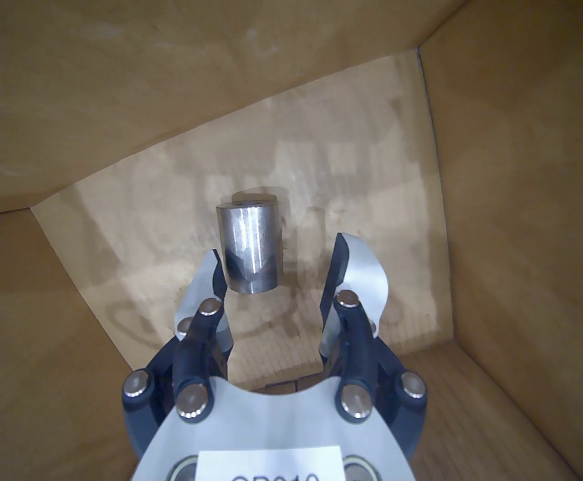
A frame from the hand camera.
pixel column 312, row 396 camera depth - 2.5 inches
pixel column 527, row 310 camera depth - 4.5 inches
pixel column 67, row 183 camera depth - 5.7 inches
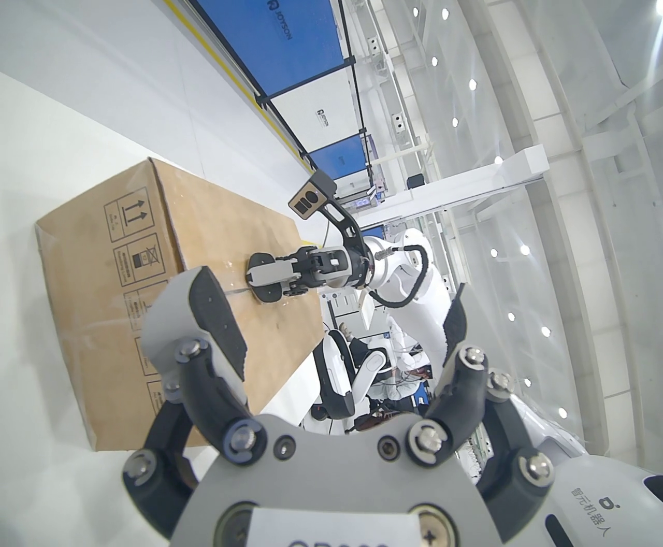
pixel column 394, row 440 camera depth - 2.4 inches
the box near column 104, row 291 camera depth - 7.9 inches
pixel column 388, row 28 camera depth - 209.8 inches
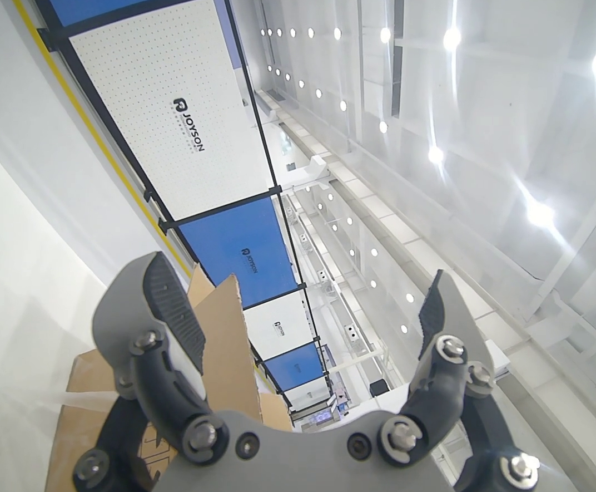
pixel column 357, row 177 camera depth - 311.6 inches
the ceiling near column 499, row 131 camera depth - 165.2 inches
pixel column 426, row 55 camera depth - 189.3 inches
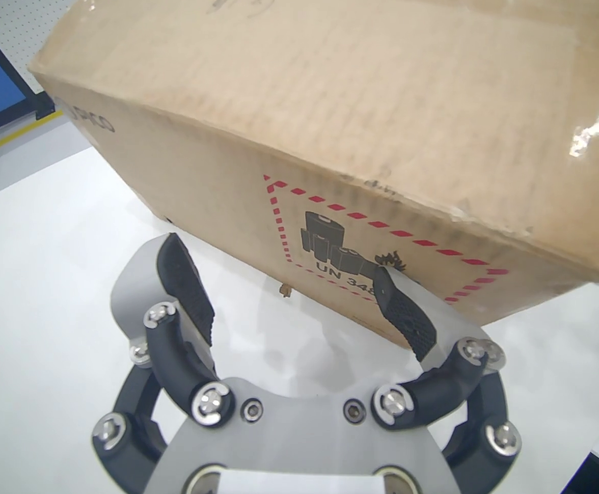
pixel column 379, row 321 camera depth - 7.0 inches
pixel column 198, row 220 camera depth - 8.0 inches
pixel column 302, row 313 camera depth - 8.6 inches
